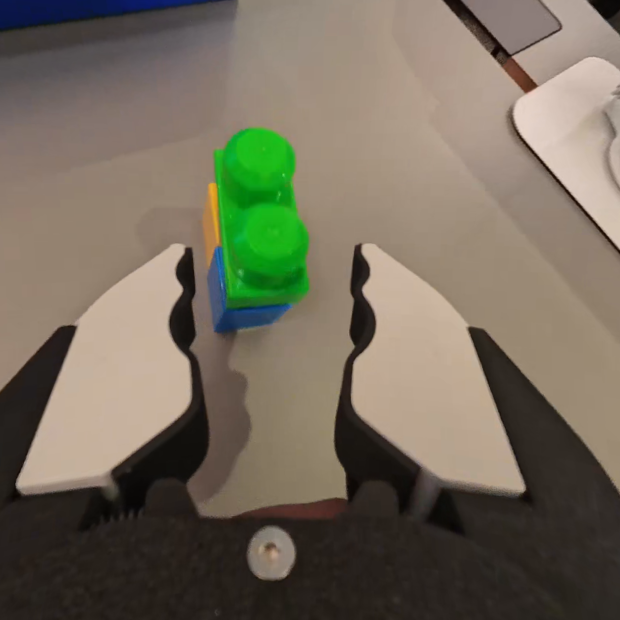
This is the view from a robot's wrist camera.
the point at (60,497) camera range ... 6 cm
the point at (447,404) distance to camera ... 8 cm
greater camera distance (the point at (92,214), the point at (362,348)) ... the point at (92,214)
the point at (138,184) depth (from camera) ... 20 cm
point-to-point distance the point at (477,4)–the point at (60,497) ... 46 cm
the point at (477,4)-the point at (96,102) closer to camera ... the point at (96,102)
